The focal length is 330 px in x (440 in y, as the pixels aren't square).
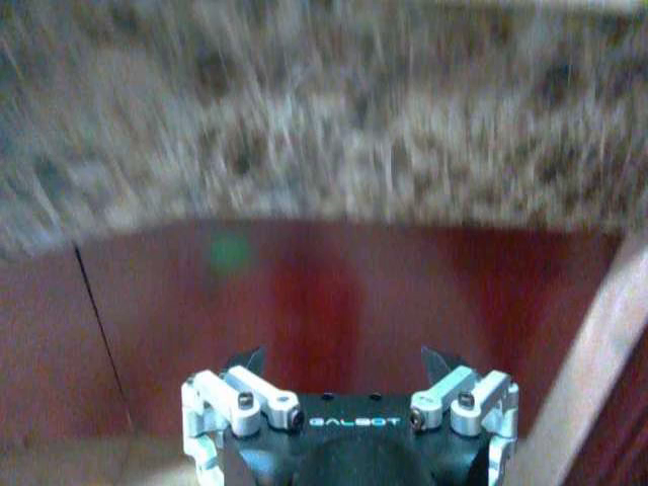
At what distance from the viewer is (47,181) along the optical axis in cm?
30.9
